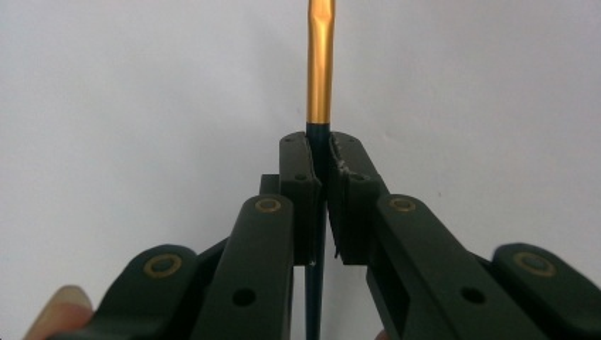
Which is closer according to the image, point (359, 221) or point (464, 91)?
point (359, 221)

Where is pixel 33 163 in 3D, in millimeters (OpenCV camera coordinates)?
(-130, -4, 149)

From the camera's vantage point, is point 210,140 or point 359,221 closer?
point 359,221

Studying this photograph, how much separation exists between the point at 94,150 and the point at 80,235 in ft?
0.140

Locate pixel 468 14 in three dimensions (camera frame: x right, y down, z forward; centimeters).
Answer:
(7.2, -6.6, 12.9)

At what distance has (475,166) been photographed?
0.133 meters

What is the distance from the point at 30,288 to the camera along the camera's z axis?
154mm

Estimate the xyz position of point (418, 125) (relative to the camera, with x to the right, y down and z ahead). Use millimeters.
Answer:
(52, -20, 134)

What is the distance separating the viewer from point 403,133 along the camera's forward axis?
134 mm

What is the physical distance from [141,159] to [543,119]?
180 millimetres

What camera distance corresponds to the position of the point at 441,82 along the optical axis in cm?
13.2

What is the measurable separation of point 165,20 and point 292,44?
0.197 feet

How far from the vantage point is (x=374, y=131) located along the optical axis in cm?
13.5

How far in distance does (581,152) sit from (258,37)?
14.7cm

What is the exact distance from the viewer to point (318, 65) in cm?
9.1

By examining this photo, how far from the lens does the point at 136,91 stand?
0.469 feet

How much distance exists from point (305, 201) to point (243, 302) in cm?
3.4

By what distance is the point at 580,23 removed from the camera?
125 mm

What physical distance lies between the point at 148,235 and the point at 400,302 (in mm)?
125

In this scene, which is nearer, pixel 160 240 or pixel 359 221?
pixel 359 221

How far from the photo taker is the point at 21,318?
15.5 cm
